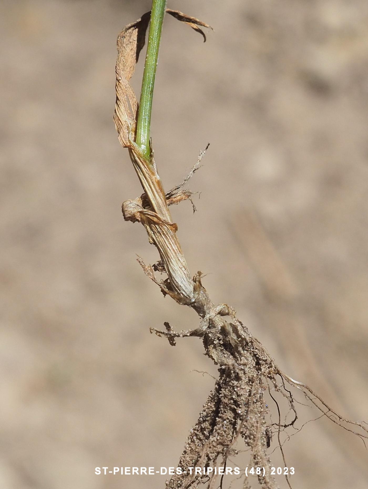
Q1. What depth does the camera see the brown dried leaf @ [125, 73] at? Round it. Spell it out.
A1. seven centimetres

Q2. Tell me the actual length of the dried leaf sheath. Round it. Spell it out.
A2. four centimetres

